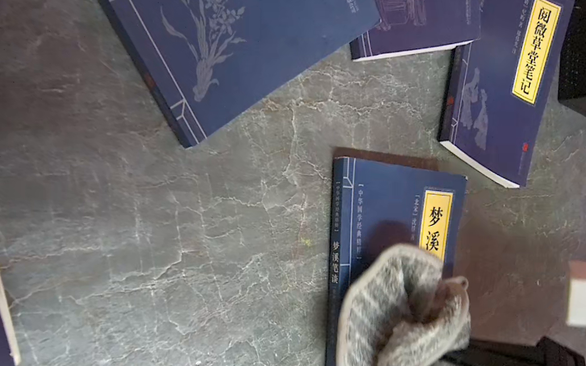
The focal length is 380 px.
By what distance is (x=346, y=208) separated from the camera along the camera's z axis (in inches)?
10.32

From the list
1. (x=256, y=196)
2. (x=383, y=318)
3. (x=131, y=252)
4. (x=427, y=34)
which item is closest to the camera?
(x=131, y=252)

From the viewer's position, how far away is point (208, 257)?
207mm

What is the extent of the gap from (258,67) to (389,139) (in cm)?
13.6

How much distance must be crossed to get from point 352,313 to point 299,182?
0.290 ft

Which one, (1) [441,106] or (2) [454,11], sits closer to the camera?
(2) [454,11]

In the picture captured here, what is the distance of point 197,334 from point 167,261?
4.3cm

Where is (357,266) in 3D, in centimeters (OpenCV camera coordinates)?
(4.4, 5.6, 26.8)

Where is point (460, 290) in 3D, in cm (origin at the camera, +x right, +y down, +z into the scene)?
(11.3, 7.0, 26.9)

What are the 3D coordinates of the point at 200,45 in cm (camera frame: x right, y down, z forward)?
(-4.8, -6.4, 19.8)

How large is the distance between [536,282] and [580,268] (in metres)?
0.259

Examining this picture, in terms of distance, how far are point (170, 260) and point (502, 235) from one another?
359mm

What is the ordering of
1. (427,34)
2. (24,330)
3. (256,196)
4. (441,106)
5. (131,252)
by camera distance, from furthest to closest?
(441,106), (427,34), (256,196), (131,252), (24,330)

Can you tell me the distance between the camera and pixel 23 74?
0.519ft

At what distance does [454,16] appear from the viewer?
0.334 meters

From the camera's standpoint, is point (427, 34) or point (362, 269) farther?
point (427, 34)

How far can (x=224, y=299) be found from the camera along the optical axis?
0.212 meters

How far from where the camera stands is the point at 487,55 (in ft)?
1.262

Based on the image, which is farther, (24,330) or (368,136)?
(368,136)

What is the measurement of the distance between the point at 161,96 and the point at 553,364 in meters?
0.295

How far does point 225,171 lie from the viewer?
0.217 meters

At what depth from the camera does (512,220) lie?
433mm

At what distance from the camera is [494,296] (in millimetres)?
405
